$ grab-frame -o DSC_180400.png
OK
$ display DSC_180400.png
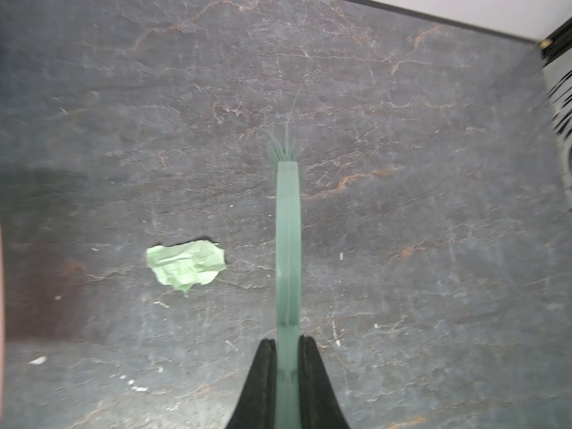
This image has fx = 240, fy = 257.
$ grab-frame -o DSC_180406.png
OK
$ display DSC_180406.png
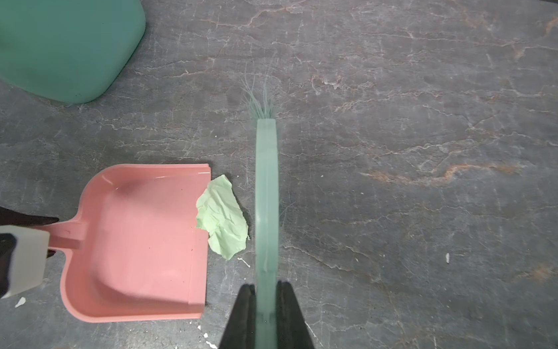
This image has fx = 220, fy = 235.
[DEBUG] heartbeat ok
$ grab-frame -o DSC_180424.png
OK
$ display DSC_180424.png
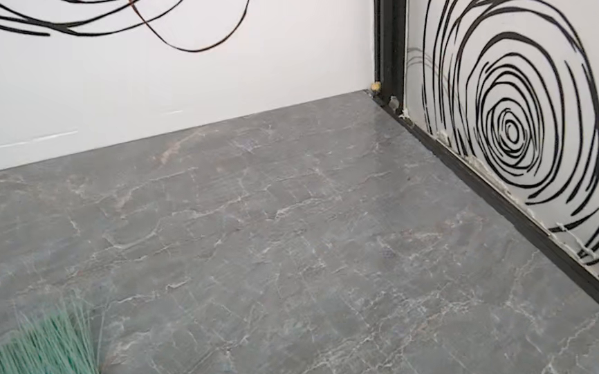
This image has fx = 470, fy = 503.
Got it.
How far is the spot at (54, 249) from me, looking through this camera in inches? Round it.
14
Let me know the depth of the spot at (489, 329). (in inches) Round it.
10
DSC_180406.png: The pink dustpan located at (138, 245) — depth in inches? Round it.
9
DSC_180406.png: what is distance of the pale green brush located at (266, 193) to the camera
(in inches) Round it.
3
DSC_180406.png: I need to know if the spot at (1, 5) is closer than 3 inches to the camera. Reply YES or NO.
NO
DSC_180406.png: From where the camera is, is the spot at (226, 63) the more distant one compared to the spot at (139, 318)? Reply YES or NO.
YES
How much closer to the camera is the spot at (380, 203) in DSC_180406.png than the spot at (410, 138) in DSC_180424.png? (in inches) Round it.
8
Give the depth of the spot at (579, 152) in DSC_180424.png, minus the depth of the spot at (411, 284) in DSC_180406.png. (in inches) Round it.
4
